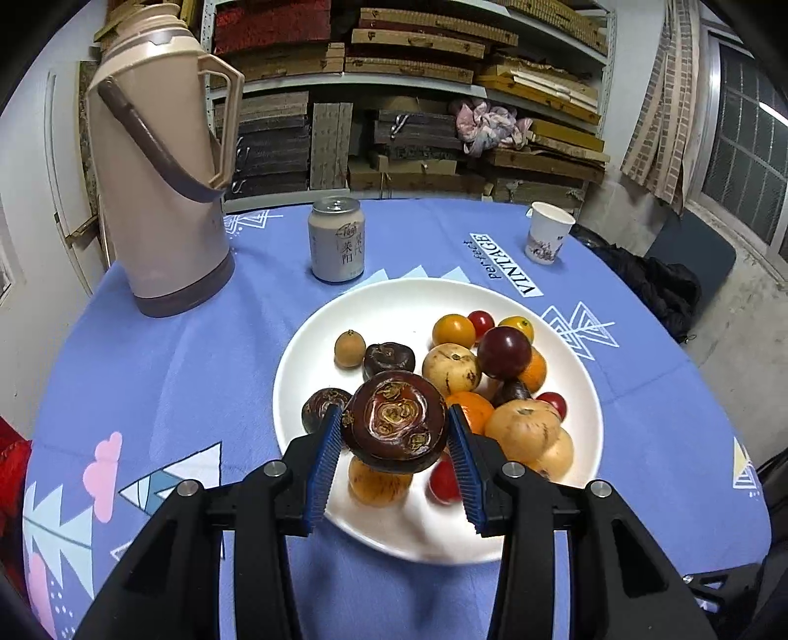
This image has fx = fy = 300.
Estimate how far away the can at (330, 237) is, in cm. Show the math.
True size ≈ 6.4 cm
Endpoints: (308, 237), (365, 237)
Size in the image = 365 - 308 = 57 px
Distance from the camera = focal length * true size / size in the image = 300 * 6.4 / 57 = 33.7 cm
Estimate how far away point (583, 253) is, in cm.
48.0
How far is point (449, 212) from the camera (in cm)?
53.5
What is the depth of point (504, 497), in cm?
6.9
